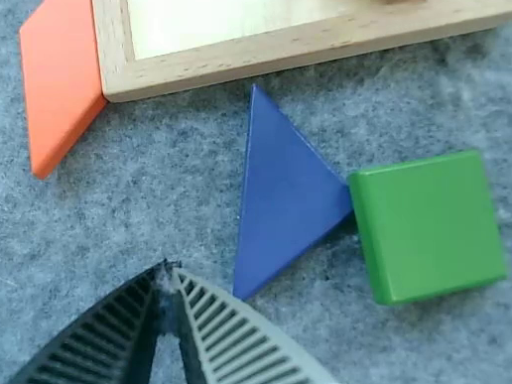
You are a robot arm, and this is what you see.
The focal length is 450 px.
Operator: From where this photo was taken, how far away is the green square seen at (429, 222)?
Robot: About 11.3 centimetres.
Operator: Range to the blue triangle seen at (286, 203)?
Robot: It's about 12.5 centimetres away.
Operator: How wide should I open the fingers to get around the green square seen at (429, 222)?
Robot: Maybe 3.5 centimetres.
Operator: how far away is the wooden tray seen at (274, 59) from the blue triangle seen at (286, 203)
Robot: About 4.4 centimetres.
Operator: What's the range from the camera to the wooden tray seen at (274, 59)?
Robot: Somewhere near 13.3 centimetres.
